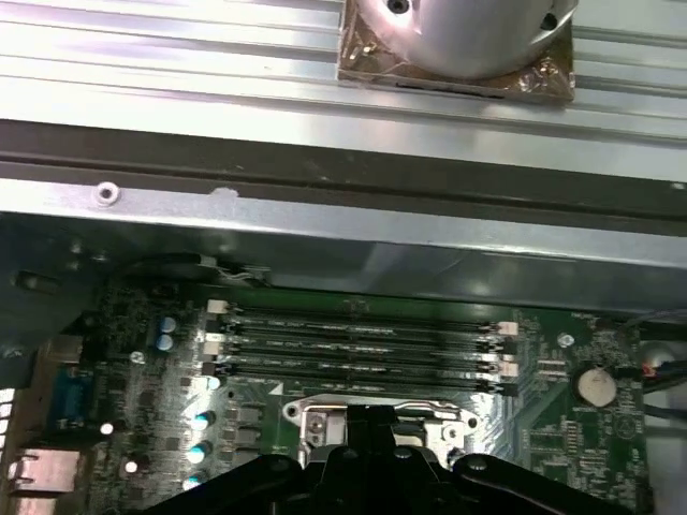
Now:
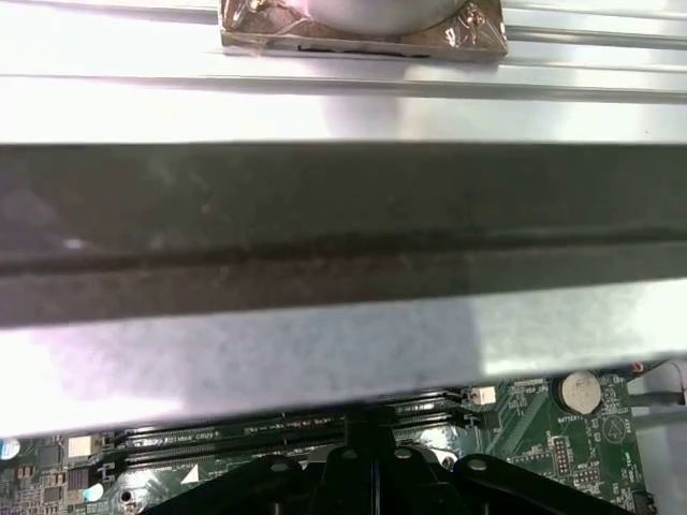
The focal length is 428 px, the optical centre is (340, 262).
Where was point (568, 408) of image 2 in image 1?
[583, 399]
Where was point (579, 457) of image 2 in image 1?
[588, 443]
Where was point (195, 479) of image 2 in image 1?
[280, 392]
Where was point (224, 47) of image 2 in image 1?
[339, 81]
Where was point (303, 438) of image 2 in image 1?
[362, 378]
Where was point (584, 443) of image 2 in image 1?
[595, 432]
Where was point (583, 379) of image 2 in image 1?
[600, 377]
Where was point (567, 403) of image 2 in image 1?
[582, 394]
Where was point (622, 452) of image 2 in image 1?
[630, 447]
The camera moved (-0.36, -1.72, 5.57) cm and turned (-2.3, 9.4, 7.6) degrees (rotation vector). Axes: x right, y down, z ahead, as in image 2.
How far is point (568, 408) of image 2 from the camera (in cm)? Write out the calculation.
Same point in image 1: (583, 399)
Lens distortion: small
With the camera's turn undone = (583, 399) rotated by (2.3, -9.4, -7.6) degrees = (509, 345)
Parallax in y = 345 − 408 = -63 px
Pixels from centre = 345 − 262 = 83 px
Depth = (focal length × move down − pixels from centre × move ahead) / parallax = (428 × (-1.72) − 83 × 5.57) / (-63) = (-736.16 − 462.31) / (-63) = -1198.47 / (-63) = 19.0 cm
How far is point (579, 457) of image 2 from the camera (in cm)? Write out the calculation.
Same point in image 1: (588, 443)
Lens distortion: small
With the camera's turn undone = (588, 443) rotated by (2.3, -9.4, -7.6) degrees = (517, 383)
Parallax in y = 383 − 457 = -74 px
Pixels from centre = 383 − 262 = 121 px
Depth = (focal length × move down − pixels from centre × move ahead) / parallax = (428 × (-1.72) − 121 × 5.57) / (-74) = (-736.16 − 673.97) / (-74) = -1410.13 / (-74) = 19.1 cm
